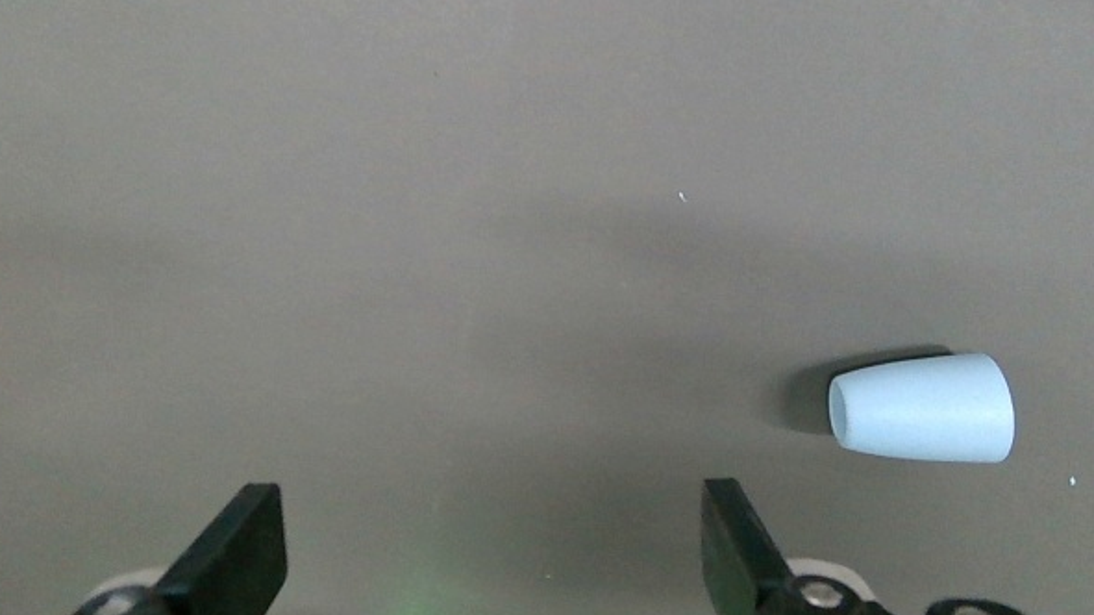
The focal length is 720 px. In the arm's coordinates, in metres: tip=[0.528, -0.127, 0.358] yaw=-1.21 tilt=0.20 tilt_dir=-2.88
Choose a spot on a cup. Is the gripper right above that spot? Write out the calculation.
Cup: pixel (924, 408)
Spot straight below the gripper: (535, 197)
Gap right in the image ~ 0.267 m
Gap up in the image ~ -0.139 m
Image right, in the arm's axes = (cos(yaw), sin(yaw)) = (cos(-1.21), sin(-1.21)) = (0.353, -0.936)
Image up, in the arm's axes = (-sin(yaw), cos(yaw)) = (0.936, 0.353)
Move = gap right * image right + gap up * image up = 0.267 * (0.353, -0.936) + (-0.139) * (0.936, 0.353) = (-0.036, -0.299) m
Goal = tip + move = (0.528, -0.127) + (-0.036, -0.299) = (0.492, -0.426) m
Distance to move = sqrt((-0.036)**2 + (-0.299)**2) = 0.301 m
Lined up (within 0.02 m)? 0.301 >= 0.02, so no
